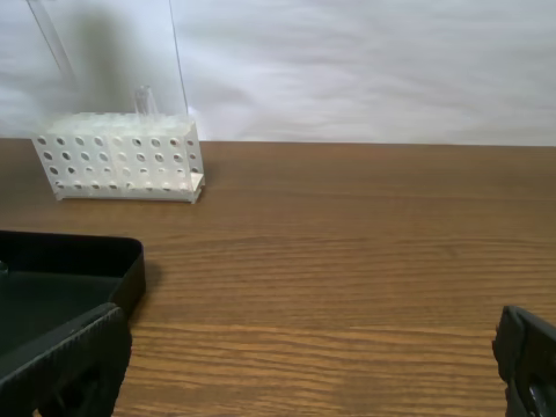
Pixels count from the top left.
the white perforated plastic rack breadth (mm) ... 102
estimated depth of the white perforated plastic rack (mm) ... 443
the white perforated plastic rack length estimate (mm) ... 188
